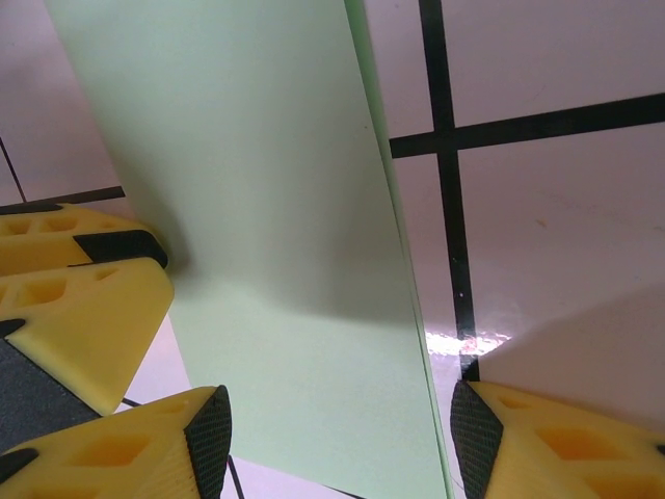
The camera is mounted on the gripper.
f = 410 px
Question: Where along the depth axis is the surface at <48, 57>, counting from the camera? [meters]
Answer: 0.139 m

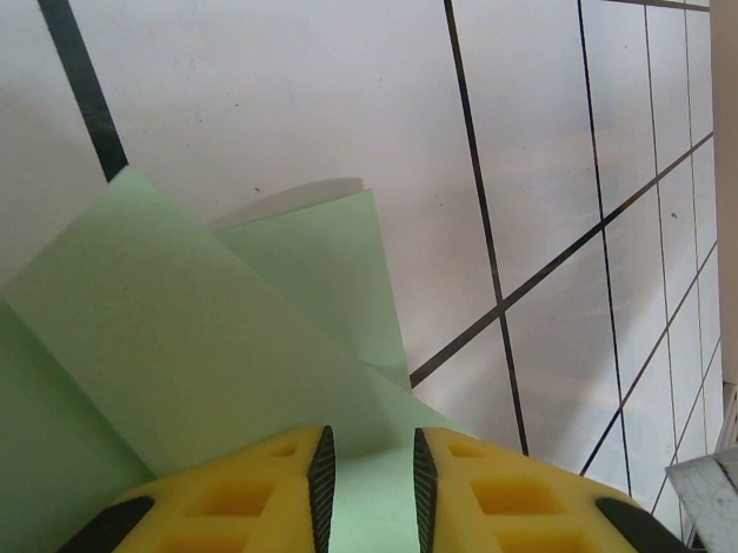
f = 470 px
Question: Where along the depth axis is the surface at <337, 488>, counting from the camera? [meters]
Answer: 0.103 m

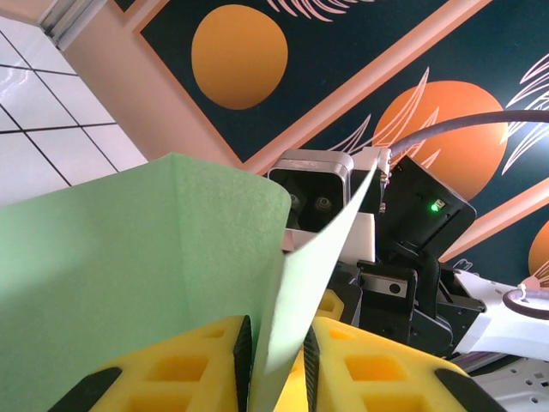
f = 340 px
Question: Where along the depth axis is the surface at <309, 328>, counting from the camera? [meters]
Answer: 0.084 m

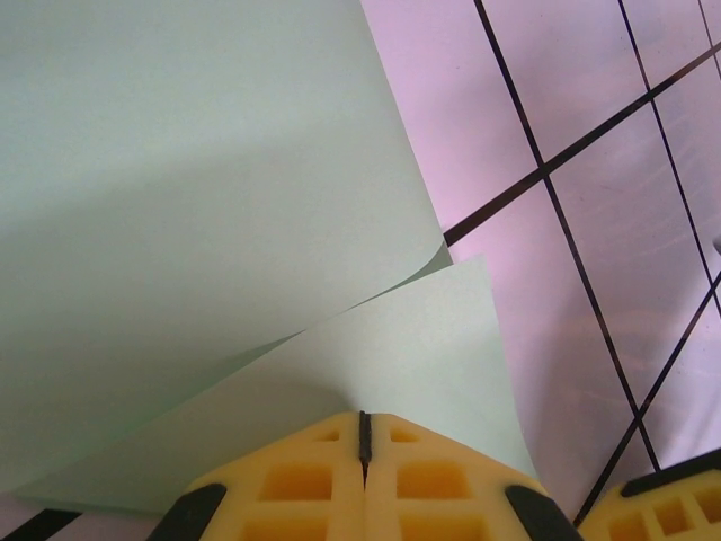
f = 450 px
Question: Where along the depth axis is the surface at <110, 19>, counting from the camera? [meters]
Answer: 0.078 m

